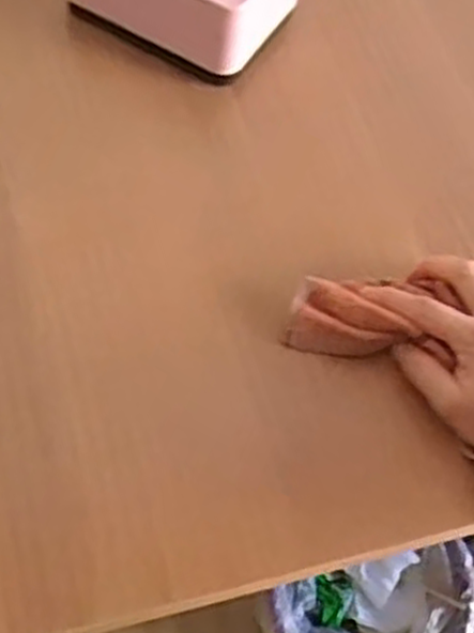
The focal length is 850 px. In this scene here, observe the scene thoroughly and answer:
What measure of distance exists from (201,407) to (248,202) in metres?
0.165

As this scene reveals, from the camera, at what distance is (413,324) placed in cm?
53.8

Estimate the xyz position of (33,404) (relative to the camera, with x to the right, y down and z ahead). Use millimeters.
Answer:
(-128, 55, 521)

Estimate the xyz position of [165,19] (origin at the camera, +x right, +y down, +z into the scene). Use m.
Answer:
(-0.053, -0.218, 0.631)

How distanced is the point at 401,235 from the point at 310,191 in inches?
2.84

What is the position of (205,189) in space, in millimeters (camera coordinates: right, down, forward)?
(-23, -92, 620)

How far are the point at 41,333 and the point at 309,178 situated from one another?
0.230m

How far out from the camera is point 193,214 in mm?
606

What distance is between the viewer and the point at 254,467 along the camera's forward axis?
52.3 centimetres

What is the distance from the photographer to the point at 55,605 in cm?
46.4

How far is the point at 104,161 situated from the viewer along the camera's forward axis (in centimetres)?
61.0

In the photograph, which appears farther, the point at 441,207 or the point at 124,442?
the point at 441,207

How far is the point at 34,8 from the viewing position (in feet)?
2.207

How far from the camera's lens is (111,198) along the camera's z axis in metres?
0.596

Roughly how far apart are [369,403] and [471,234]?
15.4 cm

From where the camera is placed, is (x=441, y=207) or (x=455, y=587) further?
(x=455, y=587)

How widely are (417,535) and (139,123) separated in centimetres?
35.0

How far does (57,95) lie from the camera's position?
0.635 meters

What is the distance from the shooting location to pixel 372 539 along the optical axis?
50.1cm

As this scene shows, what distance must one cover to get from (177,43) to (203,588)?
396 mm

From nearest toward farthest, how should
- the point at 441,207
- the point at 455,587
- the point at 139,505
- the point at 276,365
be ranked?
the point at 139,505 → the point at 276,365 → the point at 441,207 → the point at 455,587

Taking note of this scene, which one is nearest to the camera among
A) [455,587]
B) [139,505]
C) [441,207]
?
[139,505]
